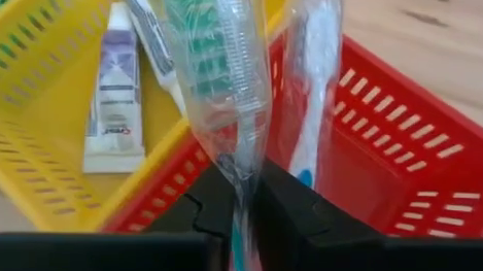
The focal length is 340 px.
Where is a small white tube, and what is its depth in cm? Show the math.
Position in the image: (113, 132)
Endpoints: (114, 3), (114, 172)
Span in the image = 172 - 3 = 169 px
True span ≈ 9.8 cm
Depth = focal length · true span / span in the image = 340 · 9.8 / 169 = 19.7 cm
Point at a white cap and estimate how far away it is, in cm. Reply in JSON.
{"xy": [121, 19], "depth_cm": 19.5}
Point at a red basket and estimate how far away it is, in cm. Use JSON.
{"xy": [422, 175], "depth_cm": 17.1}
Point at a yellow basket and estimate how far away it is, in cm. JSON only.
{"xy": [4, 92], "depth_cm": 18.5}
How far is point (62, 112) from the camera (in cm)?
20.4
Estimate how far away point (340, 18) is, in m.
0.14
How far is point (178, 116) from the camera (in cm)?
20.0
